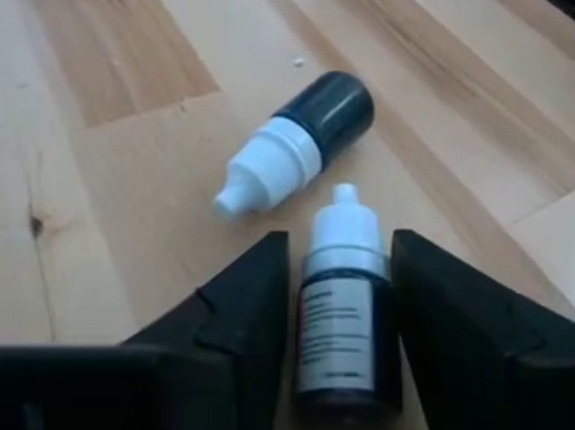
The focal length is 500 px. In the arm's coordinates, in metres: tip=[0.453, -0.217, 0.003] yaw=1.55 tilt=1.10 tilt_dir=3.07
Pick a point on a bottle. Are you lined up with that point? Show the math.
Bottle: at (323, 119)
Where the gripper would land if lowered vertically: (344, 255)
Gap right in the image ≈ -0.006 m
Gap up in the image ≈ 0.028 m
Image right, in the arm's axes = (cos(yaw), sin(yaw)) = (cos(1.55), sin(1.55)) = (0.021, 1.000)
Image up, in the arm's axes = (-sin(yaw), cos(yaw)) = (-1.000, 0.021)
Move = gap right · image right + gap up · image up = -0.006 · (0.021, 1.000) + 0.028 · (-1.000, 0.021) = (-0.028, -0.005) m
Target = tip + move = (0.453, -0.217) + (-0.028, -0.005) = (0.425, -0.222) m
Distance to move = √((-0.028)² + (-0.005)²) = 0.028 m
Lined up (within 0.02 m)? 0.028 ≥ 0.02, so no
